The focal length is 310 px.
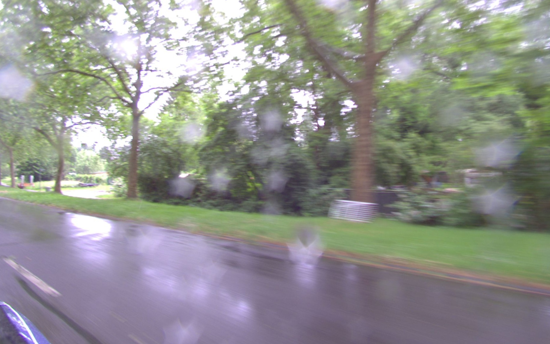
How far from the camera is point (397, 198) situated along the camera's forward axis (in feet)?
50.6

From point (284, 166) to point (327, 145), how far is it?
19.2ft

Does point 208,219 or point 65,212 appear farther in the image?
point 65,212

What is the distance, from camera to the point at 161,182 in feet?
89.6

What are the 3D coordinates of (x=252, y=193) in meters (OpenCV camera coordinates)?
(-1.56, 1.48, 21.58)

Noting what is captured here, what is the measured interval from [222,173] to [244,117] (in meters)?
5.58

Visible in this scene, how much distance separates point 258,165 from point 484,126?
17.6m

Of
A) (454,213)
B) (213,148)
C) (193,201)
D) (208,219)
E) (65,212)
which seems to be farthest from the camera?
(193,201)

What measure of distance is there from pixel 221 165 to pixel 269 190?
3.94m

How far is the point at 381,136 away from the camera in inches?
848

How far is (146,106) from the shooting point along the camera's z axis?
20.1 m

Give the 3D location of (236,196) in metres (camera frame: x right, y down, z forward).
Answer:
(-2.75, 1.68, 22.28)

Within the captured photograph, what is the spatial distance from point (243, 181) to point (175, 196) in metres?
9.35

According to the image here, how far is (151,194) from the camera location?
2778 centimetres

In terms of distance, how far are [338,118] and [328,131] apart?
4.21 m

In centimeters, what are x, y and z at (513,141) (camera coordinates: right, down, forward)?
(867, -108, 1138)

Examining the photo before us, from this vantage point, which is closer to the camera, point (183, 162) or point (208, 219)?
point (208, 219)

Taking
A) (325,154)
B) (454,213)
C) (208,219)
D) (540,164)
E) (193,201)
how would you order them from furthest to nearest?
(193,201), (325,154), (454,213), (540,164), (208,219)

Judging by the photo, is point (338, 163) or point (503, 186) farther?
point (338, 163)

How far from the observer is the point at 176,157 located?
2514 centimetres

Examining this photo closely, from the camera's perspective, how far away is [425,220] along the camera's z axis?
43.2 ft

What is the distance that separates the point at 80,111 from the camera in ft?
81.7

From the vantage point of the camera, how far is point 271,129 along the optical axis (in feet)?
74.0
